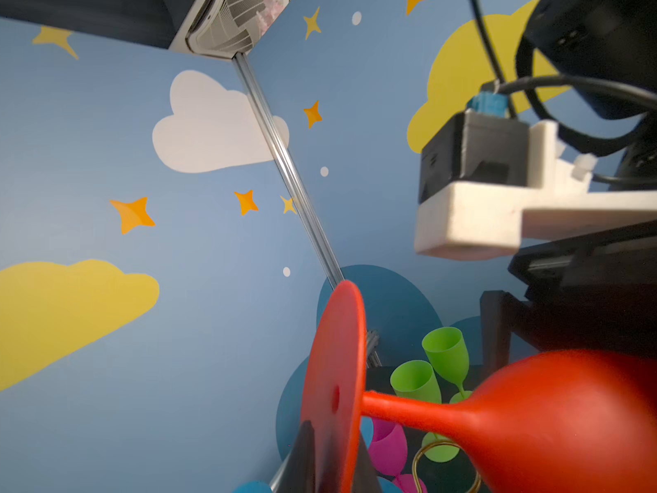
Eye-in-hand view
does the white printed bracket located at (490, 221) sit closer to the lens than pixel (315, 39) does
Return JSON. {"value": true}
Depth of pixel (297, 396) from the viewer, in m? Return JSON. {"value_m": 0.658}
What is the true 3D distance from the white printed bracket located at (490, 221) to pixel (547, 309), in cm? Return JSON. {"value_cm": 10.3}
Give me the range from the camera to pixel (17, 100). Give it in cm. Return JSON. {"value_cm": 40.9}
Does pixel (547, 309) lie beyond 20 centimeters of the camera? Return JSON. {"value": false}
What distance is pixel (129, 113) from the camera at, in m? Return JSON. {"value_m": 0.529}
